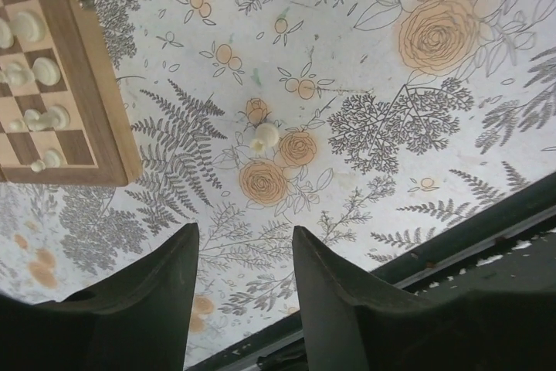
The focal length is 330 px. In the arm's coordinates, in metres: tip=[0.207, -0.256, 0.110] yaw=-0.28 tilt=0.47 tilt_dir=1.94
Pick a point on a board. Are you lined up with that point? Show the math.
Board: at (94, 144)
Spot straight below the gripper: (292, 145)
Gap right in the picture ≈ -0.158 m
Gap up in the picture ≈ -0.010 m
Picture right, in the arm's axes = (cos(yaw), sin(yaw)) = (cos(-0.28), sin(-0.28)) = (0.961, -0.276)
Picture up, in the arm's axes = (-sin(yaw), cos(yaw)) = (0.276, 0.961)
Move = gap right * picture right + gap up * picture up = -0.158 * (0.961, -0.276) + (-0.010) * (0.276, 0.961) = (-0.155, 0.034) m
New position = tip + move = (0.207, -0.256) + (-0.155, 0.034) = (0.052, -0.222) m
Distance to move = sqrt((-0.155)^2 + 0.034^2) = 0.159 m
Lined up (within 0.02 m)? 0.159 >= 0.02, so no
